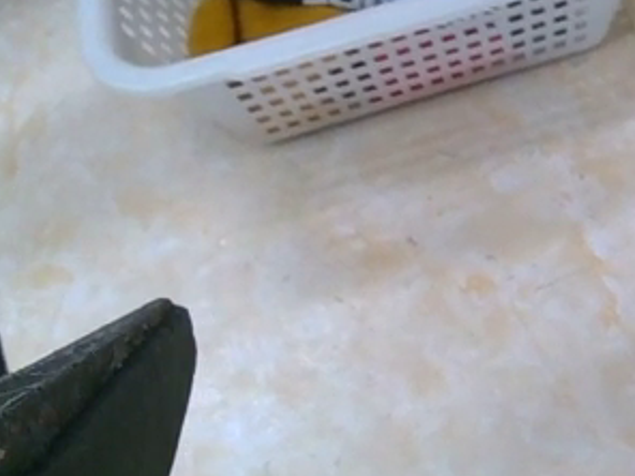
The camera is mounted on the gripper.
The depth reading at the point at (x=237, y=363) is 43.2 centimeters.
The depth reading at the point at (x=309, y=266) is 44.4 centimeters.
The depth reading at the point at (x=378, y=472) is 38.7 centimeters.
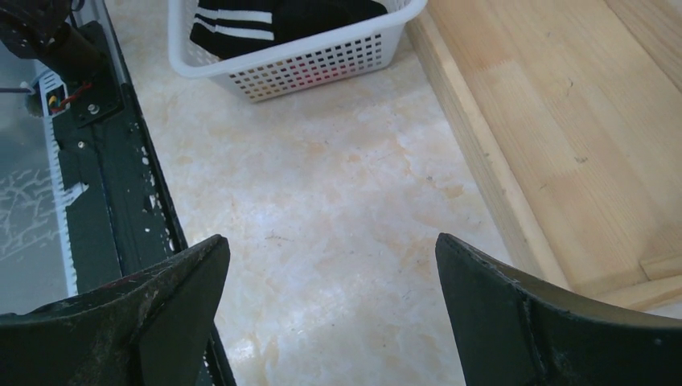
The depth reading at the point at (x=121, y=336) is 7.5 centimeters.
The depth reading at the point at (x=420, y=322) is 31.6 centimeters.
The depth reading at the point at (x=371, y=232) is 35.4 centimeters.
